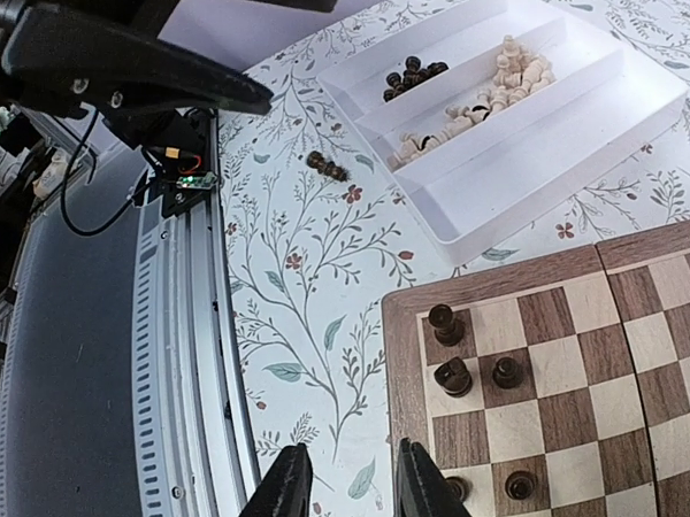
I need to know which of pixel (238, 175) and pixel (280, 253) is farther from the camera.
[A] pixel (238, 175)
[B] pixel (280, 253)
[A] pixel (238, 175)
the depth at pixel (491, 247)?
[A] 0.545m
[B] 0.127m
[C] 0.263m
[C] 0.263m
Estimate how far from the lens pixel (152, 190) is.
[A] 0.314m
[B] 0.483m
[C] 0.742m
[B] 0.483m
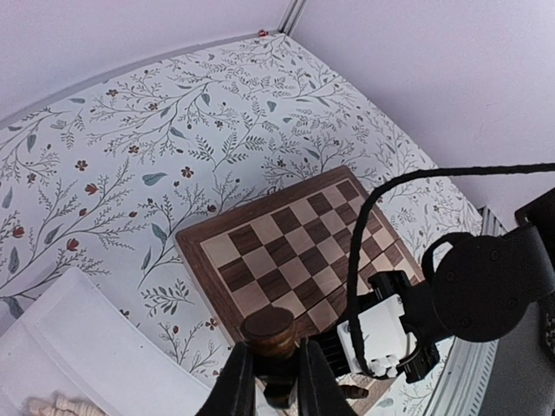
I need to know which of pixel (485, 112) and pixel (55, 83) is farther from the camera.
[A] pixel (485, 112)
[B] pixel (55, 83)
[A] pixel (485, 112)
the depth at pixel (116, 281)?
[A] 1.168m
[B] 0.273m
[C] 0.564m
[B] 0.273m
Estimate how far from the lens pixel (495, 394) is.
[A] 0.358m
[B] 0.084m
[C] 0.173m
[A] 0.358m
